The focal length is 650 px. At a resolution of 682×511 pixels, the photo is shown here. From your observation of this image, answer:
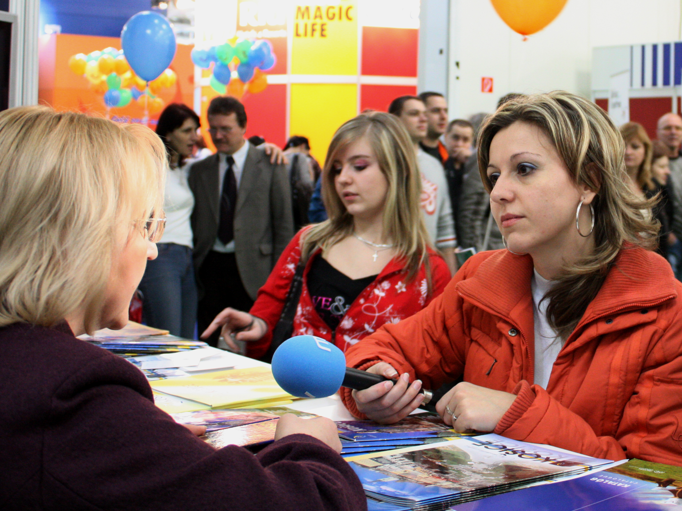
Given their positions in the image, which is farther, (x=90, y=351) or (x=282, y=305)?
(x=282, y=305)

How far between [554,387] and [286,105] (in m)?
10.4

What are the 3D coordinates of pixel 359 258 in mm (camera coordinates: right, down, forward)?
(65, 12, 2334)

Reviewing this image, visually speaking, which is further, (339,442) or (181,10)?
(181,10)

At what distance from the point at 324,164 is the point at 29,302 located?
70.7 inches

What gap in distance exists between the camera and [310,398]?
5.01 ft

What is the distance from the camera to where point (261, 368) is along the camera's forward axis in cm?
177

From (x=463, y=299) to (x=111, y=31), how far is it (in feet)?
14.6

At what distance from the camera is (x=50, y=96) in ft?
13.7

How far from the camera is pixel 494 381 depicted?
1.53 metres

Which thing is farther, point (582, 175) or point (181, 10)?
point (181, 10)

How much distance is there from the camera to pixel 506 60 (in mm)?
6356

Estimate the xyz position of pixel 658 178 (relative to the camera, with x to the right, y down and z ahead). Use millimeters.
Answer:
(2444, -592, 5014)

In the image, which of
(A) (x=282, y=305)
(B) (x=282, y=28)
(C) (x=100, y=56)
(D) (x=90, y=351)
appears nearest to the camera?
(D) (x=90, y=351)

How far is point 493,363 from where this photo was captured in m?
1.54

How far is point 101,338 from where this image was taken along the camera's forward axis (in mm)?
2052

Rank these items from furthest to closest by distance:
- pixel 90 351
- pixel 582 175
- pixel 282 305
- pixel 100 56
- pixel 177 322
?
pixel 100 56 → pixel 177 322 → pixel 282 305 → pixel 582 175 → pixel 90 351

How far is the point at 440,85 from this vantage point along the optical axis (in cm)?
610

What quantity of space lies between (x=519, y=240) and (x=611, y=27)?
611cm

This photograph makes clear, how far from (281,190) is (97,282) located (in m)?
3.40

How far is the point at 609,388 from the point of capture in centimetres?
133

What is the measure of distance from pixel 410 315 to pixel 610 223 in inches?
32.5

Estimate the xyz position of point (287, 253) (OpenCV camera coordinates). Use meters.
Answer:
(-0.20, -0.01, 2.47)
